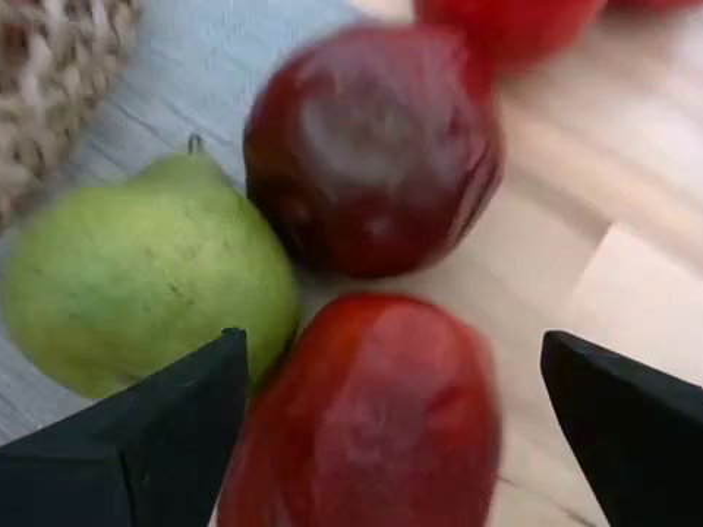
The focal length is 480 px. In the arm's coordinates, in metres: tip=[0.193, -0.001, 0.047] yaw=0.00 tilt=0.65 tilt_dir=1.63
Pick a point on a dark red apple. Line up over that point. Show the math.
Dark red apple: pixel (374, 147)
Going straight down, the gripper lands at: (402, 348)
Error right in the image ≈ -0.007 m
Error up in the image ≈ 0.053 m
Image right, in the arm's axes = (cos(yaw), sin(yaw)) = (cos(0.00), sin(0.00)) = (1.000, 0.000)
Image up, in the arm's axes = (-sin(yaw), cos(yaw)) = (0.000, 1.000)
Move = error right · image right + error up · image up = -0.007 · (1.000, 0.000) + 0.053 · (0.000, 1.000) = (-0.007, 0.053) m
New position = tip + move = (0.193, -0.001) + (-0.007, 0.053) = (0.186, 0.052) m
Distance to move = √((-0.007)² + 0.053²) = 0.053 m
Lined up before moving (within 0.02 m)? 0.053 ≥ 0.02, so no
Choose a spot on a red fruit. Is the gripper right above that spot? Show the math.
Red fruit: pixel (362, 417)
Going straight down, the gripper lands at: (402, 348)
Error right in the image ≈ -0.010 m
Error up in the image ≈ -0.016 m
Image right, in the arm's axes = (cos(yaw), sin(yaw)) = (cos(0.00), sin(0.00)) = (1.000, 0.000)
Image up, in the arm's axes = (-sin(yaw), cos(yaw)) = (0.000, 1.000)
Move = error right · image right + error up · image up = -0.010 · (1.000, 0.000) + (-0.016) · (0.000, 1.000) = (-0.010, -0.016) m
New position = tip + move = (0.193, -0.001) + (-0.010, -0.016) = (0.183, -0.017) m
Distance to move = √((-0.010)² + (-0.016)²) = 0.019 m
Lined up (within 0.02 m)? 0.019 < 0.02, so yes
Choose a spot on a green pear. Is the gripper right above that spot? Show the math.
Green pear: pixel (144, 286)
Going straight down, the gripper lands at: (402, 348)
Error right in the image ≈ -0.064 m
Error up in the image ≈ 0.015 m
Image right, in the arm's axes = (cos(yaw), sin(yaw)) = (cos(0.00), sin(0.00)) = (1.000, 0.000)
Image up, in the arm's axes = (-sin(yaw), cos(yaw)) = (0.000, 1.000)
Move = error right · image right + error up · image up = -0.064 · (1.000, 0.000) + 0.015 · (0.000, 1.000) = (-0.064, 0.015) m
New position = tip + move = (0.193, -0.001) + (-0.064, 0.015) = (0.129, 0.014) m
Distance to move = √((-0.064)² + 0.015²) = 0.066 m
Lined up (within 0.02 m)? 0.066 ≥ 0.02, so no
